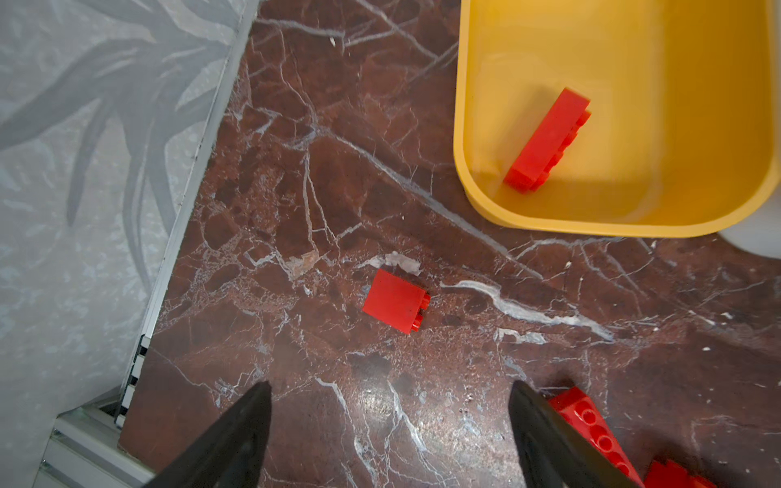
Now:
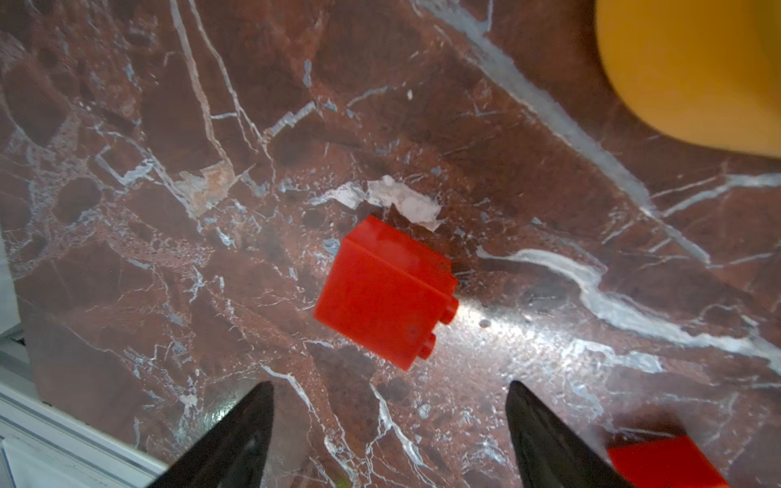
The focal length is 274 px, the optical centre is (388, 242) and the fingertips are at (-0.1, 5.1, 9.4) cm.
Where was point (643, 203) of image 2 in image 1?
[506, 254]
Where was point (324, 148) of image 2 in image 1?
[365, 241]
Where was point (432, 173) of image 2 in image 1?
[415, 248]
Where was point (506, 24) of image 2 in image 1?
[437, 192]
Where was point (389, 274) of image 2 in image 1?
[397, 284]
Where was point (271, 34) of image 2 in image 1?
[345, 198]
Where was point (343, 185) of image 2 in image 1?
[373, 257]
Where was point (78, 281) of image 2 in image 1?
[201, 330]
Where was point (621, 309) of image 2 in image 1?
[514, 307]
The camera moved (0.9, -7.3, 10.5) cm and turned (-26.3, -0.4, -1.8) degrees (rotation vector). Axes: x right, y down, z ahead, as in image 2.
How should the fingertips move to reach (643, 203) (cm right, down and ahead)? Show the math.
Same point in image 1: (506, 254)
Lens distortion: small
Corrected for the turn = (506, 254) rotated by (26.3, 0.4, 1.8) degrees = (521, 125)
Shift in x = 521 − 643 = -122 px
Pixels from centre = 521 − 388 = 133 px
Depth = (focal length × move right − pixels from centre × move ahead) / shift = (274 × 0.9 − 133 × 10.5) / (-122) = (246.6 − 1396.5) / (-122) = -1149.9 / (-122) = 9.4 cm
Right of the camera = (x − centre x) × depth / focal length = (643 − 388) × 9.4 / 274 = 8.7 cm
Down from the camera = (y − centre y) × depth / focal length = (203 − 242) × 9.4 / 274 = -1.3 cm
From the fingertips = (right, down, depth) − fingertips = (8.7, -1.3, 9.4) − (-0.1, 5.1, 9.4) = (8.8, -6.4, 0.0) cm
Between the fingers? no
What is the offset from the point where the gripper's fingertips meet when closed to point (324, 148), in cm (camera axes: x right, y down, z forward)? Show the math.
Same point in image 1: (365, 241)
Lens distortion: small
Corrected for the turn = (365, 241) rotated by (26.3, 0.4, 1.8) degrees = (367, 105)
Shift in x = 367 − 324 = 43 px
Pixels from centre = 367 − 388 = -21 px
Depth = (focal length × move right − pixels from centre × move ahead) / shift = (274 × 0.9 − (-21) × 10.5) / 43 = (246.6 − (-220.5)) / 43 = 467.1 / 43 = 10.9 cm
Right of the camera ≈ -2.6 cm
Down from the camera ≈ -3.5 cm
From the fingertips = (right, down, depth) − fingertips = (-2.6, -3.5, 10.9) − (-0.1, 5.1, 9.4) = (-2.5, -8.6, 1.5) cm
Between the fingers? no
